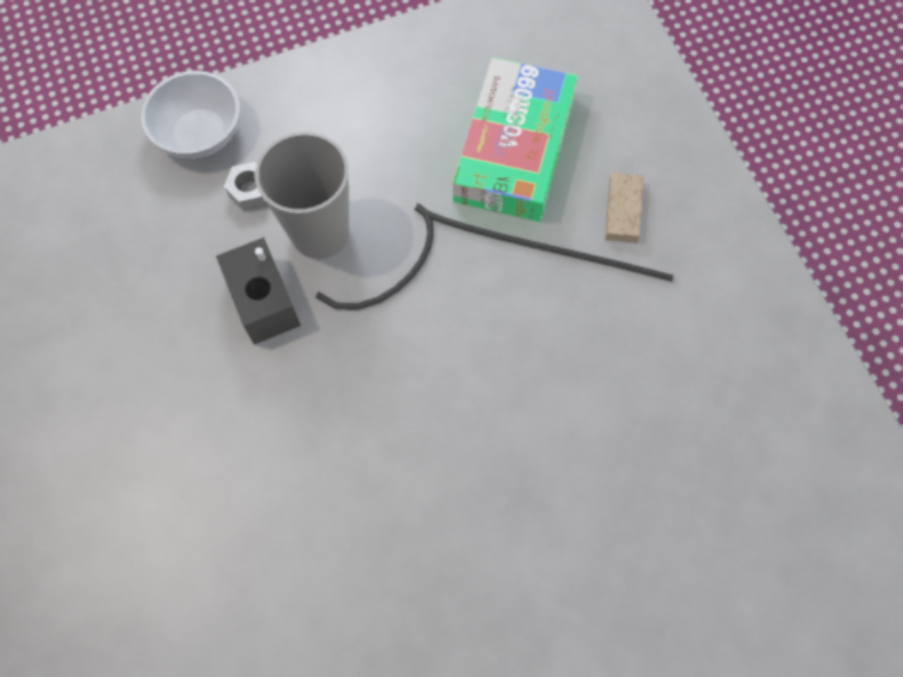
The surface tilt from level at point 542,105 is 0 deg.
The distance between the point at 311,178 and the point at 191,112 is 17 cm.
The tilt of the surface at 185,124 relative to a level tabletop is 1 deg.
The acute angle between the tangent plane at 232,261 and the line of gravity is 90 deg.
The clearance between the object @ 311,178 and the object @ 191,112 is 9 cm.
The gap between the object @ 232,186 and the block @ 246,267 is 6 cm.
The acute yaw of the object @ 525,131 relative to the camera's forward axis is 18 deg.
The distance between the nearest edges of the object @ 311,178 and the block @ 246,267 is 2 cm.
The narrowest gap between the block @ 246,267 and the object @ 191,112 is 11 cm.
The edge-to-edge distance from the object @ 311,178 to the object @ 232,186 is 3 cm.
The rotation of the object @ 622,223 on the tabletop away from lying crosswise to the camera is 83 deg.
